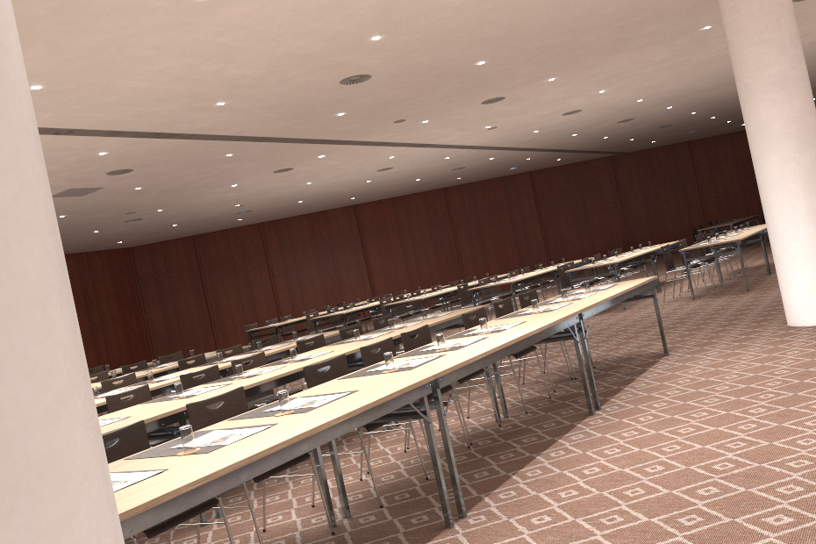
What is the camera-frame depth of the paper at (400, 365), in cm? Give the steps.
Opposite edges: (375, 364), (439, 357)
Physical size across the line of sight ≈ 42.0 cm
Apparent size = √((439 - 375)² + (364 - 357)²) = 64 px
Focal length ≈ 780 px
Depth = focal length × physical size / apparent size = 780 × 42.0 / 64 = 511.9 cm
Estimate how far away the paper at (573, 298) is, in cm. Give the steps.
Opposite edges: (544, 301), (595, 293)
Physical size across the line of sight ≈ 49.5 cm
Apparent size = √((595 - 544)² + (301 - 293)²) = 52 px
Depth = focal length × physical size / apparent size = 780 × 49.5 / 52 = 742.5 cm
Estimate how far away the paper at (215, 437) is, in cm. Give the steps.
Opposite edges: (171, 448), (270, 425)
Physical size across the line of sight ≈ 47.7 cm
Apparent size = √((270 - 171)² + (448 - 425)²) = 102 px
Depth = focal length × physical size / apparent size = 780 × 47.7 / 102 = 364.8 cm
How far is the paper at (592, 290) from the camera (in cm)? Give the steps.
Opposite edges: (568, 294), (617, 285)
Physical size across the line of sight ≈ 51.4 cm
Apparent size = √((617 - 568)² + (294 - 285)²) = 50 px
Depth = focal length × physical size / apparent size = 780 × 51.4 / 50 = 801.8 cm
